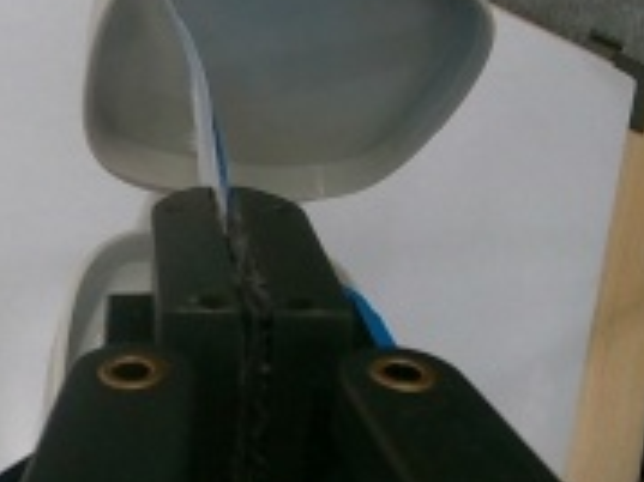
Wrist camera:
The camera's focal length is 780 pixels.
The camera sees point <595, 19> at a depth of 144.1cm.
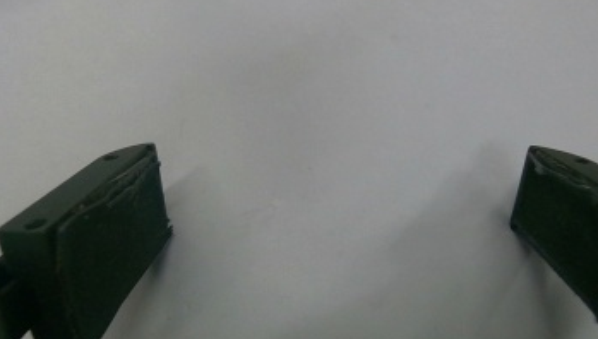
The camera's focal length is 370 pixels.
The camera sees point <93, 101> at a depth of 11.7cm.
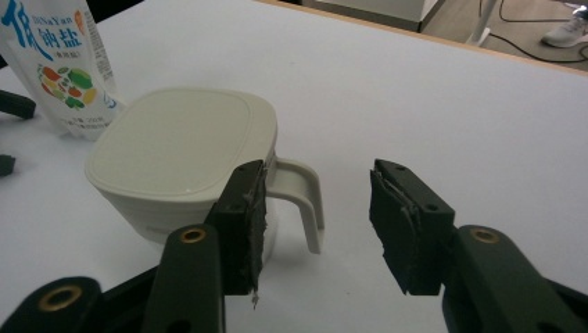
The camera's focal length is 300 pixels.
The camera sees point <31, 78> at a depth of 27.1cm.
